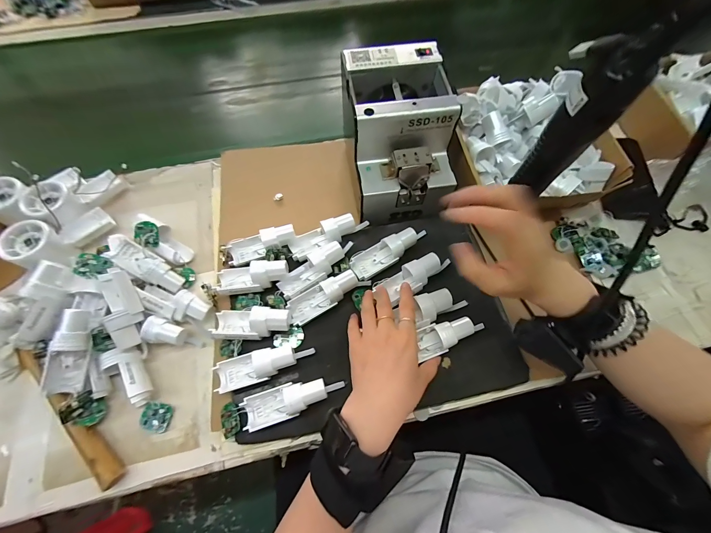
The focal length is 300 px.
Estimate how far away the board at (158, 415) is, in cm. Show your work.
Edge pixels: (140, 417), (172, 417)
Physical size ≈ 3.8 cm
Apparent size = 172 - 140 = 32 px
Distance = focal length · physical size / apparent size = 300 · 3.8 / 32 = 35.6 cm
